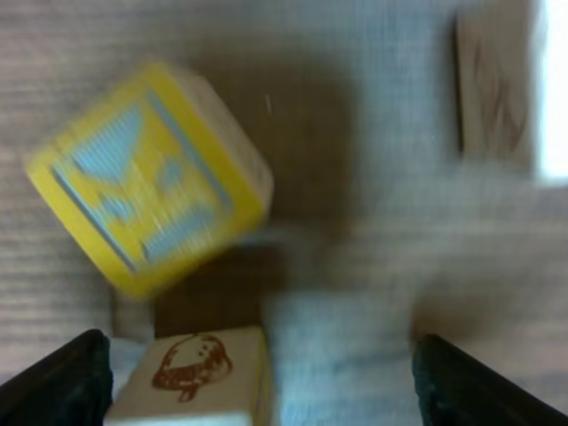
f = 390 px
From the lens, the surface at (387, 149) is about 9cm away.
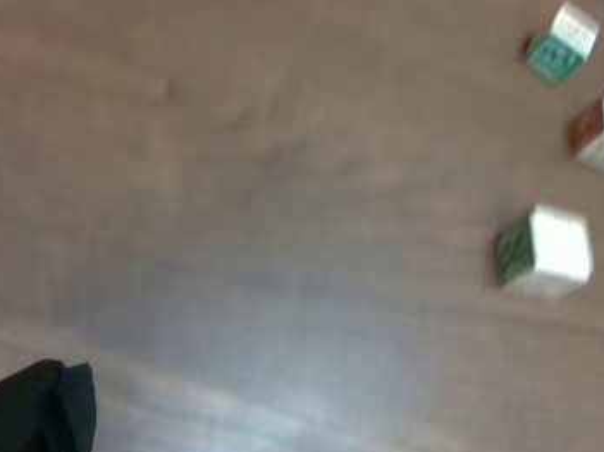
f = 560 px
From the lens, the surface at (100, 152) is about 24cm away.
